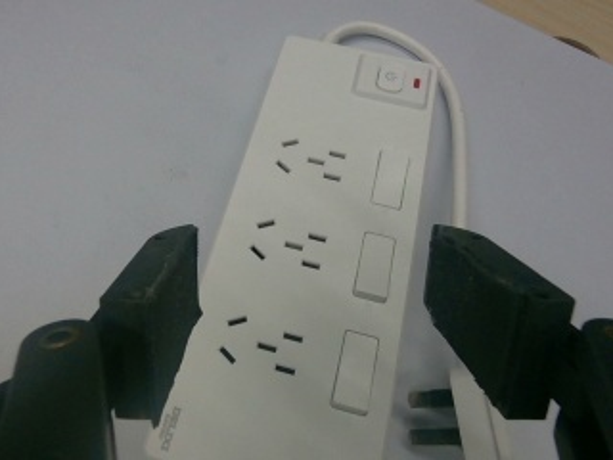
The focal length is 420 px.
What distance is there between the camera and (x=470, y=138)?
9.47 inches

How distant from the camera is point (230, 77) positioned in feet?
0.808

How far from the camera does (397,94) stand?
21.5cm

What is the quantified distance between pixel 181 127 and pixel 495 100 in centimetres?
18.3

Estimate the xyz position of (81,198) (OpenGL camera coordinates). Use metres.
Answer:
(-0.118, 0.017, -0.209)

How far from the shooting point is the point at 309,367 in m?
0.163

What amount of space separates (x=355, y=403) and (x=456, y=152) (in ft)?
0.448

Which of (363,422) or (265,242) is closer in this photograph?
(363,422)

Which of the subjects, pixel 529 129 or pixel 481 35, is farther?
pixel 481 35

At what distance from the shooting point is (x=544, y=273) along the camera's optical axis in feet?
0.698

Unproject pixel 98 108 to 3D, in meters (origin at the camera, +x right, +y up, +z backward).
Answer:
(-0.120, 0.070, -0.231)

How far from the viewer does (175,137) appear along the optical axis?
0.228 metres

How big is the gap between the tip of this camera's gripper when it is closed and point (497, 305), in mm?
49

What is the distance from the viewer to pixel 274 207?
18.8 cm

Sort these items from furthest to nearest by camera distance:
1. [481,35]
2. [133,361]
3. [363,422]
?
[481,35] → [363,422] → [133,361]

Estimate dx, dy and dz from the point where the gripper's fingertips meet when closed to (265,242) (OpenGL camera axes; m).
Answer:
(-0.018, 0.001, -0.069)

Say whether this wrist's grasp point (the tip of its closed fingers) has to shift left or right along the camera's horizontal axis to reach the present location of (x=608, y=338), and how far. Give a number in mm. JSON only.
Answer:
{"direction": "right", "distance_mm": 46}

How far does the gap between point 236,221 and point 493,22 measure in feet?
0.724

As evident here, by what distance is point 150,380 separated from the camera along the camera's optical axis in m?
0.069

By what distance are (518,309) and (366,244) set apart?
0.367ft

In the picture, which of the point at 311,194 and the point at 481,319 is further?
the point at 311,194

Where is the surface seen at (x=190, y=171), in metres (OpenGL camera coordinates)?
(-0.062, 0.031, -0.220)

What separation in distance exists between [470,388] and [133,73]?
24.0cm

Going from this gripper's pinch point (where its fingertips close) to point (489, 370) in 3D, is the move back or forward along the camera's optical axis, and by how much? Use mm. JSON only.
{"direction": "back", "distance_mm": 33}

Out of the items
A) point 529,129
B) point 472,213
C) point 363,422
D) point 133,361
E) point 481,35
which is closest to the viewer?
point 133,361

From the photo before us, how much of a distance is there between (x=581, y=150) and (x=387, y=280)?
5.91 inches

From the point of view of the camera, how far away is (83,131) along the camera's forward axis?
0.224m
